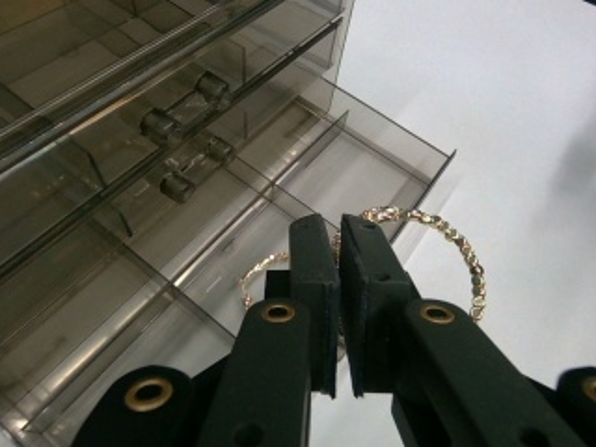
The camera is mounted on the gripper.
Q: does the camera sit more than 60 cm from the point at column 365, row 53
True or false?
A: false
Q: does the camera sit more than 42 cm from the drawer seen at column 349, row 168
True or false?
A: false
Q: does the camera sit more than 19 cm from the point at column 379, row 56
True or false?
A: true
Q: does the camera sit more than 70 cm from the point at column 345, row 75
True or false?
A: false
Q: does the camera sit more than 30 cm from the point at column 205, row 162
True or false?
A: false
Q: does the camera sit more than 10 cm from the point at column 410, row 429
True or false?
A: false
